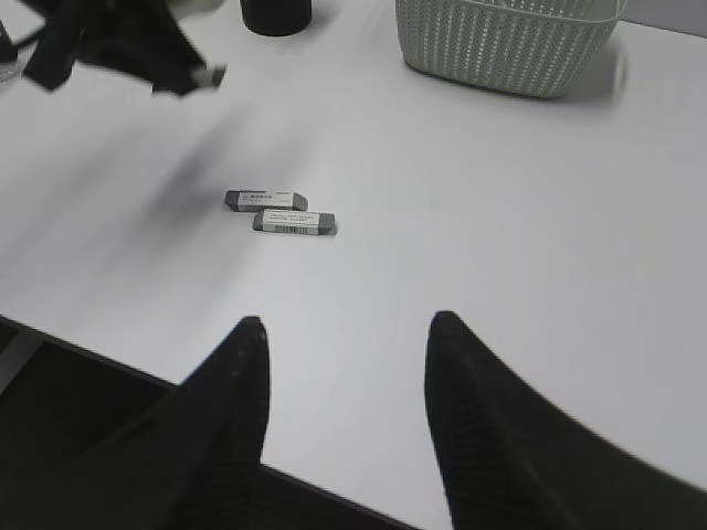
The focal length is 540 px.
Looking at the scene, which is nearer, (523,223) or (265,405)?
(265,405)

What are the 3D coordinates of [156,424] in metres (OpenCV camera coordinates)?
(-0.028, 0.025, 0.077)

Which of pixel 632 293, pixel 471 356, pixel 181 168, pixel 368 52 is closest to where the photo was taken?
pixel 471 356

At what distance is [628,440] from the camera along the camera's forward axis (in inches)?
13.04

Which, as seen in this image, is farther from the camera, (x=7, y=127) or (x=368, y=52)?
(x=368, y=52)

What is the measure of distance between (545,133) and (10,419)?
1035 mm

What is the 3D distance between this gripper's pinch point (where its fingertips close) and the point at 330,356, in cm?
24.6

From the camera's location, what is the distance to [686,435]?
1.093ft

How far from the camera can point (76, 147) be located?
473 millimetres

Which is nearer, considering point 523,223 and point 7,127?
point 523,223

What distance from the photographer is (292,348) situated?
364mm

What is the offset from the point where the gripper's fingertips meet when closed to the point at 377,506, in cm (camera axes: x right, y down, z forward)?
(1.3, 12.3, 18.8)

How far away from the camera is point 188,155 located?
0.47 metres

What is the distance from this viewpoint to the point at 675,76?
1.775ft

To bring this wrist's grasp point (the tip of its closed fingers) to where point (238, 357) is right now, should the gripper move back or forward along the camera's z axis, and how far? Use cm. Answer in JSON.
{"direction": "back", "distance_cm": 2.5}

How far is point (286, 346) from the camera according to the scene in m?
0.36

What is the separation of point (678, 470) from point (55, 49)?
1.447 feet

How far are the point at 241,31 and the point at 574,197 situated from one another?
1.239 ft

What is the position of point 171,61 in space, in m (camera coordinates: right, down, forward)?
(-0.119, -0.118, 0.353)

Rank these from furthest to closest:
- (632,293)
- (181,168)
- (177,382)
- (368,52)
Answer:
(368,52) → (181,168) → (632,293) → (177,382)

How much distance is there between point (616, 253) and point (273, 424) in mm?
280

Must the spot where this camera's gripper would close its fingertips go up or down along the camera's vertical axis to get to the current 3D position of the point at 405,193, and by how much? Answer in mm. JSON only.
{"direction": "up", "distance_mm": 67}

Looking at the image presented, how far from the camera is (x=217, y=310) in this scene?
0.38m

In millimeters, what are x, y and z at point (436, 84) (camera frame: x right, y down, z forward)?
(79, -156, 530)

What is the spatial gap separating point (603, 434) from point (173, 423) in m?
0.32

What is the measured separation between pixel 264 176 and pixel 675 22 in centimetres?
47.4

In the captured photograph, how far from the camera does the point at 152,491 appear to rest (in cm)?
6.1
